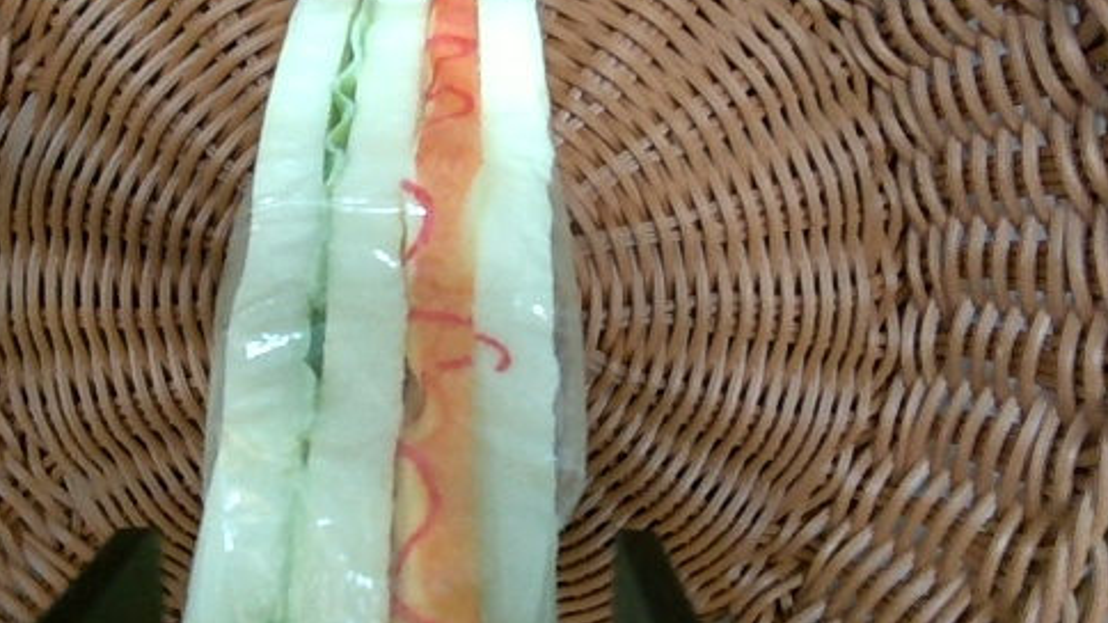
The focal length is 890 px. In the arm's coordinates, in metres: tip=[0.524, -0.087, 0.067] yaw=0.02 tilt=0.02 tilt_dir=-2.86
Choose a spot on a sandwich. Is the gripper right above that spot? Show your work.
Sandwich: at (385, 374)
Spot straight below the gripper: (393, 555)
Gap right in the image ≈ 0.003 m
Gap up in the image ≈ 0.043 m
Image right, in the arm's axes = (cos(yaw), sin(yaw)) = (cos(0.02), sin(0.02)) = (1.000, 0.020)
Image up, in the arm's axes = (-sin(yaw), cos(yaw)) = (-0.020, 1.000)
Move = gap right × image right + gap up × image up = 0.003 × (1.000, 0.020) + 0.043 × (-0.020, 1.000) = (0.002, 0.043) m
New position = tip + move = (0.524, -0.087) + (0.002, 0.043) = (0.526, -0.044) m
Distance to move = √(0.002² + 0.043²) = 0.043 m
Lined up (within 0.02 m)? 0.043 ≥ 0.02, so no
